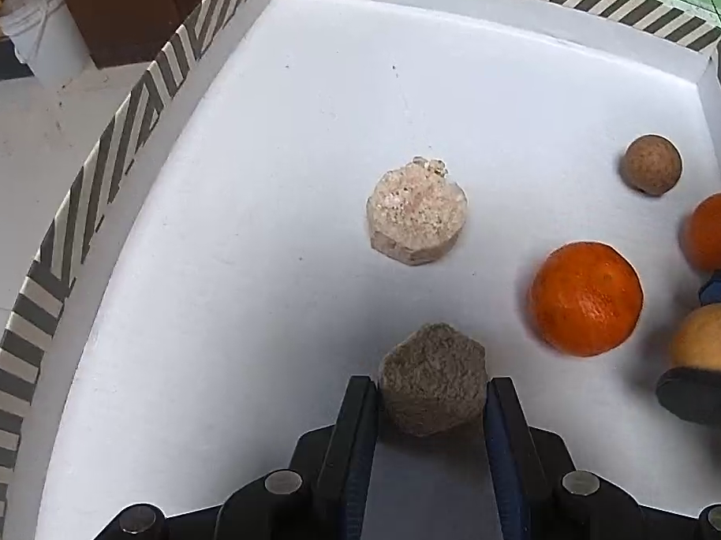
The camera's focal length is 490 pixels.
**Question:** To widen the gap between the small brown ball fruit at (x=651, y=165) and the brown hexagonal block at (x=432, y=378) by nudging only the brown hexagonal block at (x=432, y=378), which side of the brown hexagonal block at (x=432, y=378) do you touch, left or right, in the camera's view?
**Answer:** Right

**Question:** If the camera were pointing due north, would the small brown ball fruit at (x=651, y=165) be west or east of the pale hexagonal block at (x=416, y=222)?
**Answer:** East

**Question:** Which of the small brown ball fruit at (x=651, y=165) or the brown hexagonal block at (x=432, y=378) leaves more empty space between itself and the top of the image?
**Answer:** The brown hexagonal block

